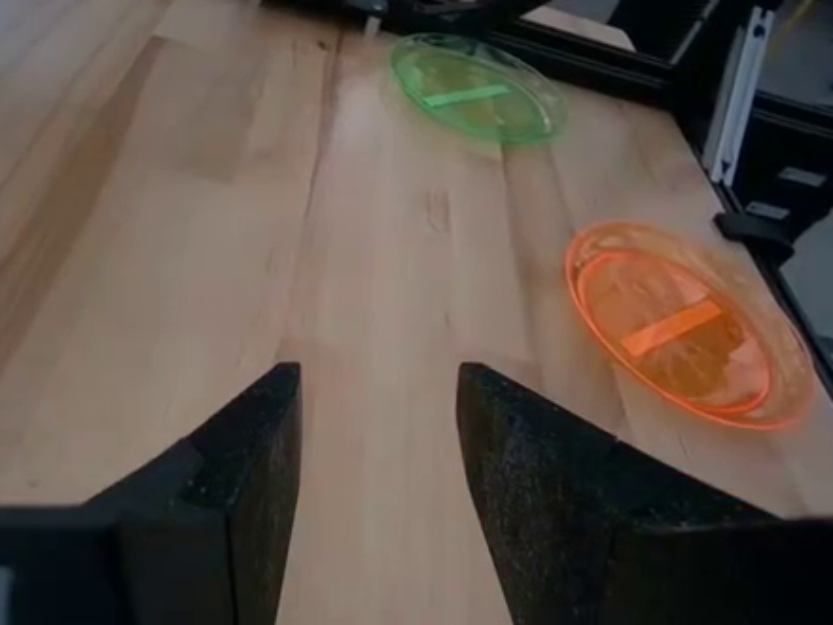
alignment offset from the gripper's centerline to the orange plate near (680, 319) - 206 mm right; 92 mm down
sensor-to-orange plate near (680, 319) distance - 381 mm
